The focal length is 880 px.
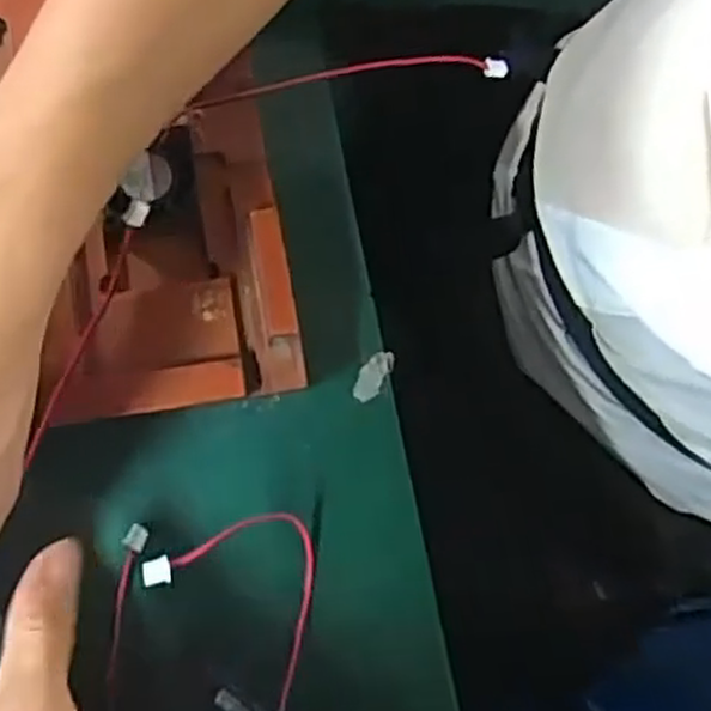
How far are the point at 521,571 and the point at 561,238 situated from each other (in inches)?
8.63

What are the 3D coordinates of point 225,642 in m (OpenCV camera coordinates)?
(-0.050, 0.103, 0.352)

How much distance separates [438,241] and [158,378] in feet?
0.937

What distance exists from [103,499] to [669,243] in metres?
0.253

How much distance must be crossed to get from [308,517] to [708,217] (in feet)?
0.644

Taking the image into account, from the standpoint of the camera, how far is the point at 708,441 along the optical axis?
44.7 cm

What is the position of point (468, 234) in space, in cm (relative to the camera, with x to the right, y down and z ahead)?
(7.0, -8.0, 57.3)

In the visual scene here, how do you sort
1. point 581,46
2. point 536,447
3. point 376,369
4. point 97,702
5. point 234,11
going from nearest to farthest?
point 234,11 < point 97,702 < point 376,369 < point 581,46 < point 536,447

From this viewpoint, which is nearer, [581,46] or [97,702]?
[97,702]

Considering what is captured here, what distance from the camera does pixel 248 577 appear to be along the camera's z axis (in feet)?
1.178

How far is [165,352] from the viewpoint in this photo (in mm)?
337

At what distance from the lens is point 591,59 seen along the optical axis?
17.29 inches

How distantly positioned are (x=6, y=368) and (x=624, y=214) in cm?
27.3

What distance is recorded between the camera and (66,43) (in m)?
0.258

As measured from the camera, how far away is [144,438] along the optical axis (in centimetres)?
35.9

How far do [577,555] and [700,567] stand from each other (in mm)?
68

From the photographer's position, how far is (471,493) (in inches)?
22.67

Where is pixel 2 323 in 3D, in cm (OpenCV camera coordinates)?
(-10.4, -0.9, 25.3)

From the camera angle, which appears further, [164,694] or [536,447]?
[536,447]

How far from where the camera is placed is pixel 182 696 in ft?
1.119

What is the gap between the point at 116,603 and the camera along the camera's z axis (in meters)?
0.345

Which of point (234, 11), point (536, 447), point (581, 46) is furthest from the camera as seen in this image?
point (536, 447)

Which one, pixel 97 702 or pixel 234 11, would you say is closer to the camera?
pixel 234 11
